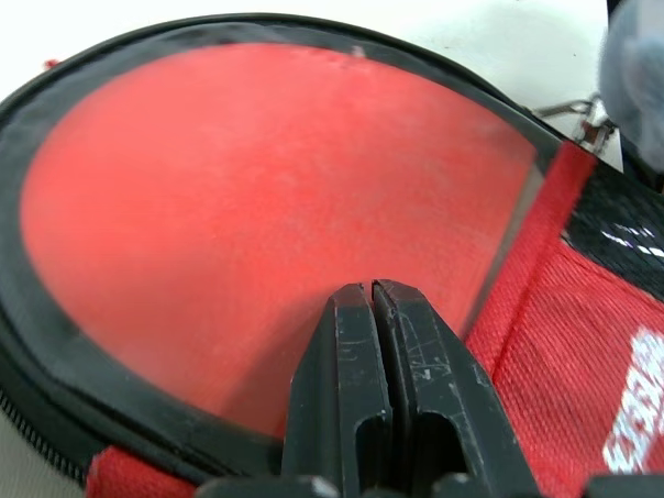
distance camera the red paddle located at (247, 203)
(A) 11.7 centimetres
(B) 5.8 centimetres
A
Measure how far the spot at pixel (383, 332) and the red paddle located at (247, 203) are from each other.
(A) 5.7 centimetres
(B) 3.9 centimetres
A
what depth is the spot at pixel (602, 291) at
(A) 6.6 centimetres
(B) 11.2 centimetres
B
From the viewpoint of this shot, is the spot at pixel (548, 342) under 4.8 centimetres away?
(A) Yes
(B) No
B
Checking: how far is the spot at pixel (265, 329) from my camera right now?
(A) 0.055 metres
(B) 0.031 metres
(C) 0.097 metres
C
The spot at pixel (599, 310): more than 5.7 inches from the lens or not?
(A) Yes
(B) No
B
